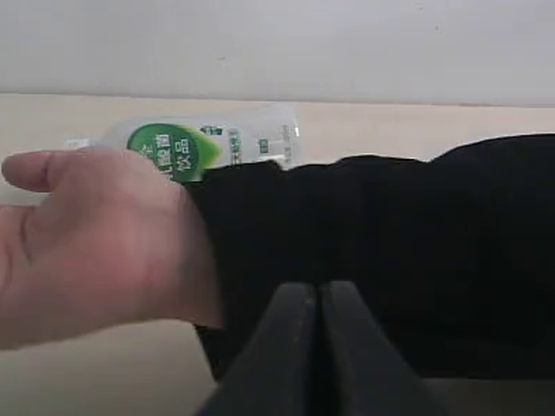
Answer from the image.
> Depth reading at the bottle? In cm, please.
50.3
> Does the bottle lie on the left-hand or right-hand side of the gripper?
left
